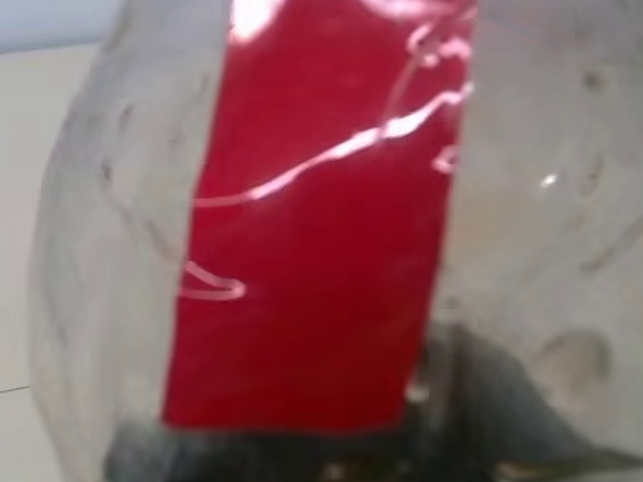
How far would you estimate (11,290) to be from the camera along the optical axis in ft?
0.743

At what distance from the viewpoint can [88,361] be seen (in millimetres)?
163

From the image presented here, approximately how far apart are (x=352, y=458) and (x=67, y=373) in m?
0.112

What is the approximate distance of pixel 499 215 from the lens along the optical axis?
199 millimetres

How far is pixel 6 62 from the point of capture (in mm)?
469

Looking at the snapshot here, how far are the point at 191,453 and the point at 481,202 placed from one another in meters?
0.141

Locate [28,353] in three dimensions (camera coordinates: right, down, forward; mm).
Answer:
(-101, 39, 197)

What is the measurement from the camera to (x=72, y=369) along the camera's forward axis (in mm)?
167

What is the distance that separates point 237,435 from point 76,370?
0.289 ft

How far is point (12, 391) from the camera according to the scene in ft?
0.596

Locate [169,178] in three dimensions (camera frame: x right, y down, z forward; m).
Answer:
(-0.052, -0.021, 0.204)

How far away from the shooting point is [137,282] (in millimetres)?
176

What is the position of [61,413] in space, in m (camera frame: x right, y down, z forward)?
(-0.072, 0.048, 0.157)

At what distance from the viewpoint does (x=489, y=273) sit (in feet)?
0.596

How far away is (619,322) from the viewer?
0.170 metres
